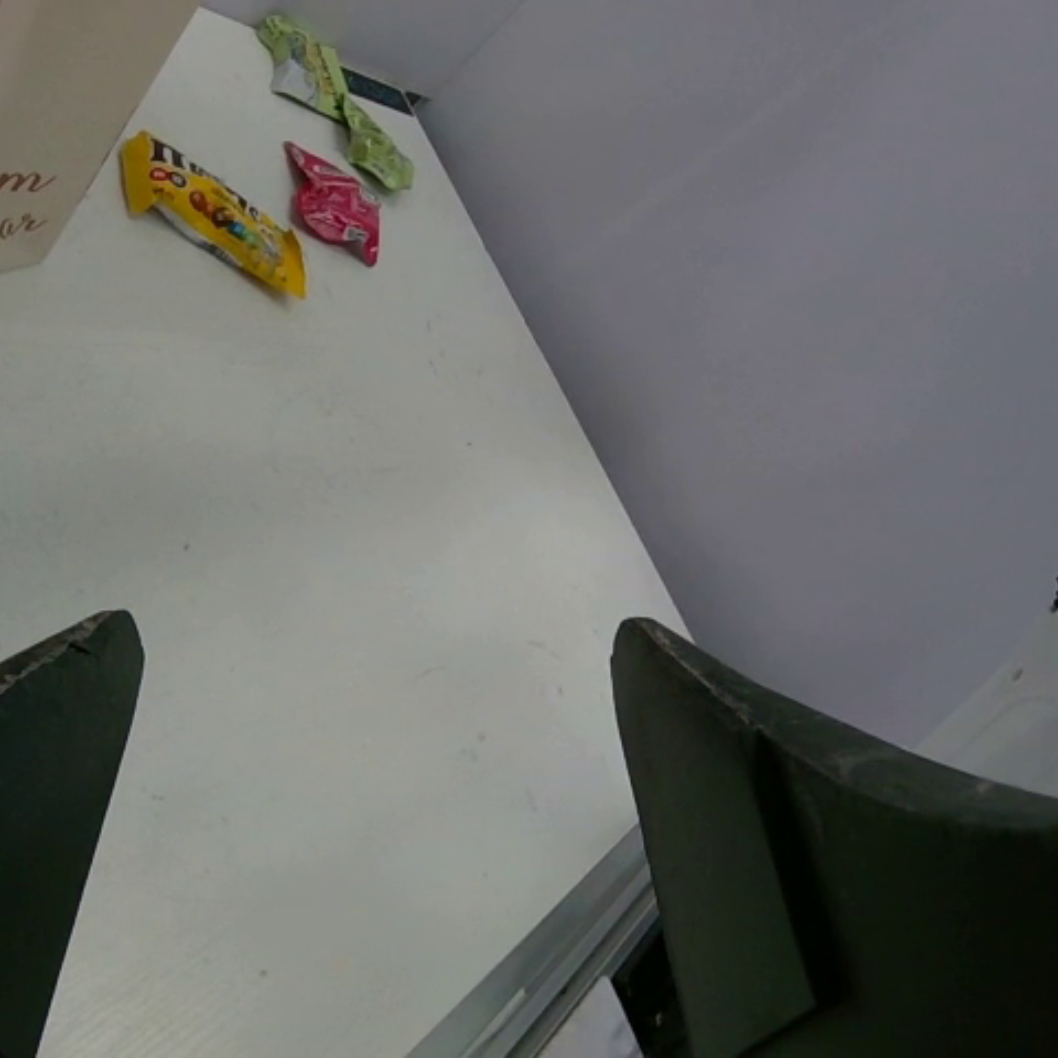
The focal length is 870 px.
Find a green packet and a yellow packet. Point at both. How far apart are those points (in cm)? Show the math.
Green packet: at (309, 76), depth: about 72.6 cm
Yellow packet: at (210, 214), depth: about 53.8 cm
Difference across the image: about 19.3 cm
Depth difference = 72.6 - 53.8 = 18.8 cm
Total distance = sqrt(difference across the image^2 + depth difference^2) = sqrt(19.3^2 + 18.8^2) = 26.9 cm
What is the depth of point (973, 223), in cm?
65.8
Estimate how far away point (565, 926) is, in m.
0.506
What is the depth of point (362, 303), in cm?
64.7
